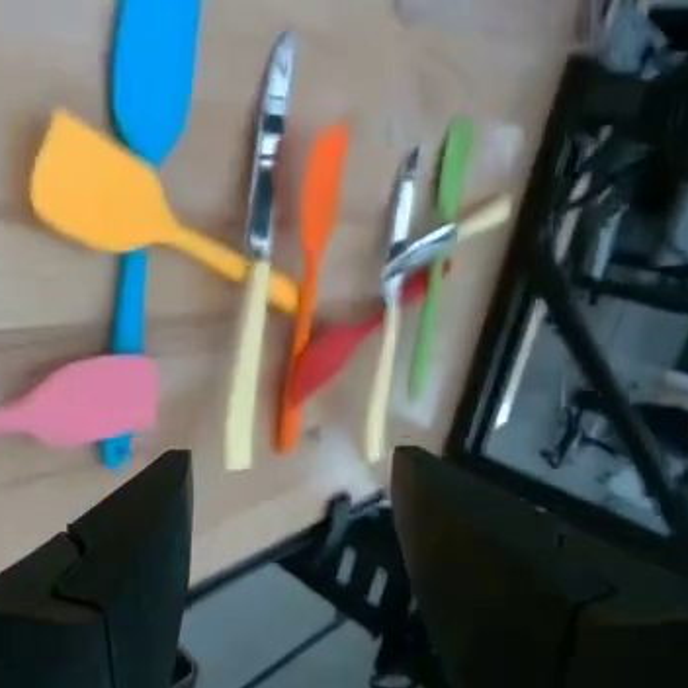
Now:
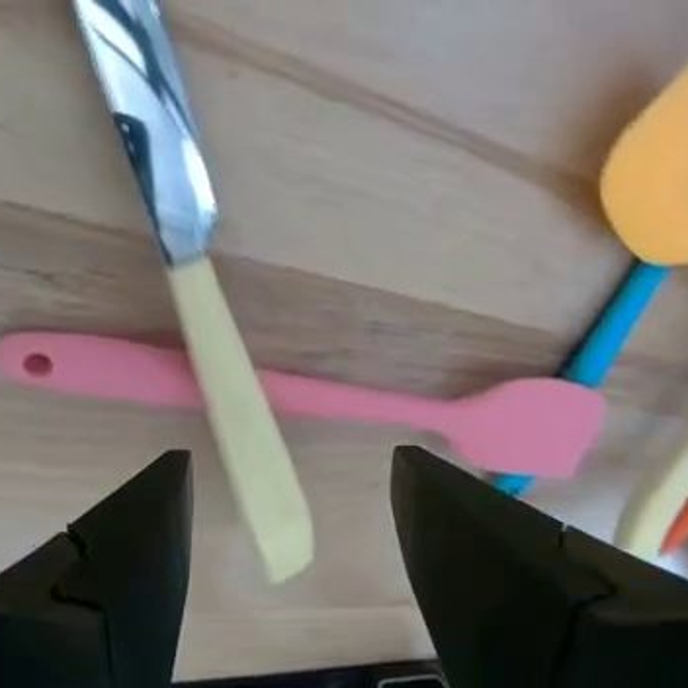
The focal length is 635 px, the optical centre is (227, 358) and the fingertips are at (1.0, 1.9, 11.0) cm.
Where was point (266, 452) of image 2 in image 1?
out of view
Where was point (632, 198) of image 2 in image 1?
[71, 212]
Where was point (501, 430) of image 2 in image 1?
[74, 411]
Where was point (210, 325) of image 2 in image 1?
out of view
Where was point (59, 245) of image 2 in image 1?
out of view
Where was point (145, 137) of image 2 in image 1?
out of view
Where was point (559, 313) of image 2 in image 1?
[83, 305]
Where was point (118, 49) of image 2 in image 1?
out of view
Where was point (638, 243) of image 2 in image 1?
[98, 241]
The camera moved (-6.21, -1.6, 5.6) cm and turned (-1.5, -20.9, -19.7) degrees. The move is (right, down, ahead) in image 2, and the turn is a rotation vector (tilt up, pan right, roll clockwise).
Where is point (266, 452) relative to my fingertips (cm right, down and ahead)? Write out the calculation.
Match in image 1: out of view, so can't triangulate
Estimated depth ~ 16.8 cm
Right of the camera = (x - centre x) * depth / focal length = (266 - 227) * 16.8 / 635 = 1.0 cm
Down from the camera = (y - centre y) * depth / focal length = (452 - 358) * 16.8 / 635 = 2.5 cm
From the fingertips = (right, down, depth) - fingertips = (1.0, 2.5, 16.8) - (1.0, 1.9, 11.0) = (0.0, 0.6, 5.8) cm
Would closing now pinch that exact spot? no
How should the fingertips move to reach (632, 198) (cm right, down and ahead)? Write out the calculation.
Match in image 1: (71, 212)
Lens distortion: small
Without the rotation = (71, 212) rotated by (1.5, 20.9, 19.7) degrees = (363, 191)
Disparity in x = 363 - 632 = -269 px
Pixels from centre = 363 - 227 = 136 px
Depth = (focal length * move right - pixels from centre * move ahead) / disparity = (635 * (-6.21) - 136 * 5.6) / (-269) = (-3943.35 - 761.6) / (-269) = -4704.95 / (-269) = 17.5 cm
Right of the camera ~ 11.3 cm
Down from the camera ~ -4.5 cm
From the fingertips = (right, down, depth) - fingertips = (11.3, -4.5, 17.5) - (1.0, 1.9, 11.0) = (10.3, -6.4, 6.5) cm
Would closing now pinch that exact spot? no
